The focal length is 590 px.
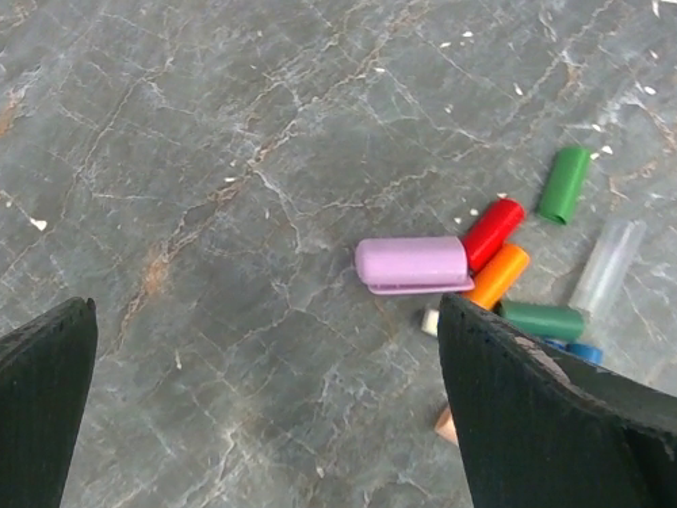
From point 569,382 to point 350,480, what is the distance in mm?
159

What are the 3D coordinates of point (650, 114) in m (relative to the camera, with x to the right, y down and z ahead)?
(0.128, -0.058, 0.255)

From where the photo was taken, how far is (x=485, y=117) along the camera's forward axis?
252 millimetres

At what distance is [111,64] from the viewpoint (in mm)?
249

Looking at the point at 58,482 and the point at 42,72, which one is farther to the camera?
the point at 42,72

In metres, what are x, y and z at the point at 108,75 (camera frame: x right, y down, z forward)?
(-0.102, -0.080, 0.249)

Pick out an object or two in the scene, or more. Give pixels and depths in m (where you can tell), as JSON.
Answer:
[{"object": "red cap", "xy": [494, 232], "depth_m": 0.237}, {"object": "small stubby plastic pen caps", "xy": [503, 270], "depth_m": 0.236}, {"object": "grey stone-patterned tabletop", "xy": [96, 114], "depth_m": 0.247}, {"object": "frosted clear cap", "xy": [607, 266]}, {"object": "lilac cap", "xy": [413, 264], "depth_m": 0.224}]

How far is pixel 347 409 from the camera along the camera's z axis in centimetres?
23.8

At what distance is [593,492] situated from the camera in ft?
0.270

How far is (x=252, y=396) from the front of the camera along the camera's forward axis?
237mm

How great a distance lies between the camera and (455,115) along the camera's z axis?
0.827ft

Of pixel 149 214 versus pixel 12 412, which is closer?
pixel 12 412

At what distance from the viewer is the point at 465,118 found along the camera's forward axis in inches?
9.92

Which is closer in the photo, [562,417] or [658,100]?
[562,417]

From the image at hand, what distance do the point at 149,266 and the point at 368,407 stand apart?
107 millimetres

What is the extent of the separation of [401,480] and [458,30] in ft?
0.617

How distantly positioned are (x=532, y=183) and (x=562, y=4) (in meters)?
0.080

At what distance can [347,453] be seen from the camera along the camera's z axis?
236 millimetres
